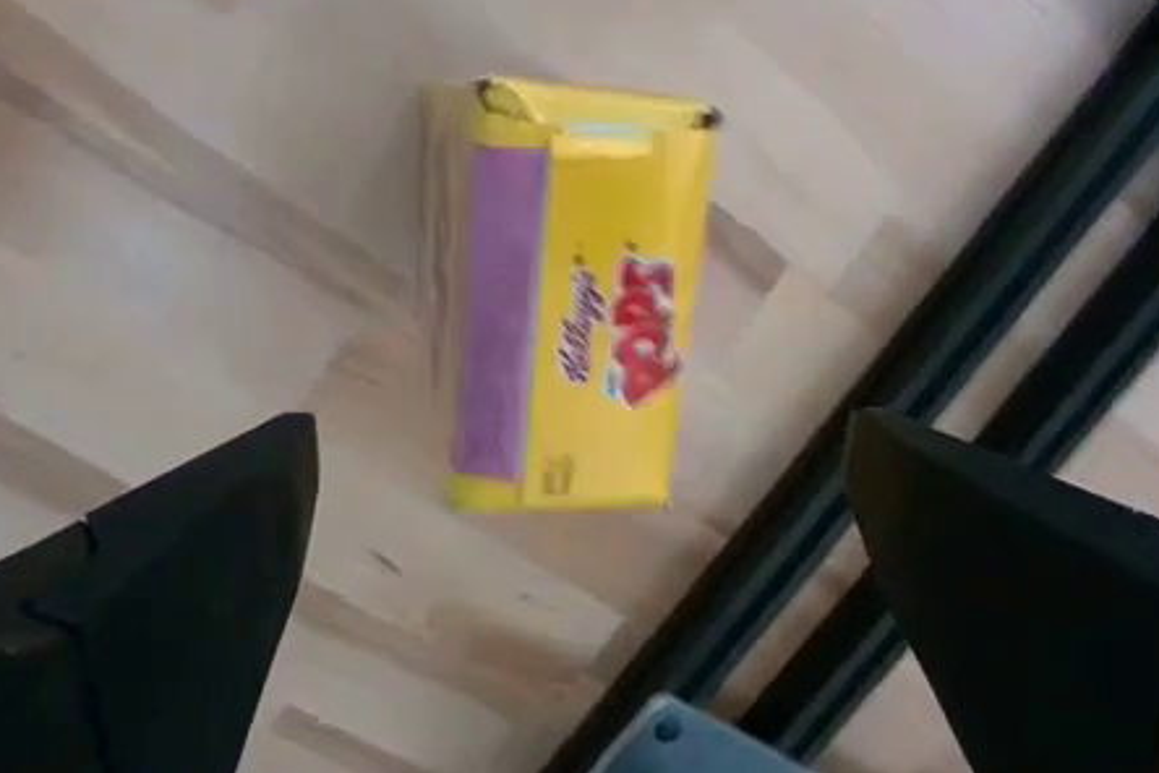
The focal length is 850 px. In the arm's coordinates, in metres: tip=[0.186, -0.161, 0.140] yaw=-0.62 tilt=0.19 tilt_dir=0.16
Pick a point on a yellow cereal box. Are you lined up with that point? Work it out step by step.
Yellow cereal box: pixel (570, 296)
Spot straight below the gripper: (563, 392)
Error right in the picture: about 0.000 m
Error up in the picture: about 0.016 m
Picture right, in the arm's axes = (cos(yaw), sin(yaw)) = (cos(-0.62), sin(-0.62)) = (0.814, -0.581)
Picture up, in the arm's axes = (-sin(yaw), cos(yaw)) = (0.581, 0.814)
Move = error right * picture right + error up * picture up = 0.000 * (0.814, -0.581) + 0.016 * (0.581, 0.814) = (0.009, 0.013) m
Goal = tip + move = (0.186, -0.161) + (0.009, 0.013) = (0.195, -0.148) m
Distance to move = sqrt(0.009^2 + 0.013^2) = 0.016 m
Lined up (within 0.02 m)? 0.016 < 0.02, so yes
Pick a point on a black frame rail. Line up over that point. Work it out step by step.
Black frame rail: pixel (1050, 238)
Spot straight below the gripper: (563, 392)
Error right in the picture: about 0.180 m
Error up in the picture: about 0.007 m
Picture right, in the arm's axes = (cos(yaw), sin(yaw)) = (cos(-0.62), sin(-0.62)) = (0.814, -0.581)
Picture up, in the arm's axes = (-sin(yaw), cos(yaw)) = (0.581, 0.814)
Move = error right * picture right + error up * picture up = 0.180 * (0.814, -0.581) + 0.007 * (0.581, 0.814) = (0.151, -0.099) m
Goal = tip + move = (0.186, -0.161) + (0.151, -0.099) = (0.337, -0.260) m
Distance to move = sqrt(0.151^2 + (-0.099)^2) = 0.181 m
Lined up before moving (within 0.02 m)? 0.181 >= 0.02, so no
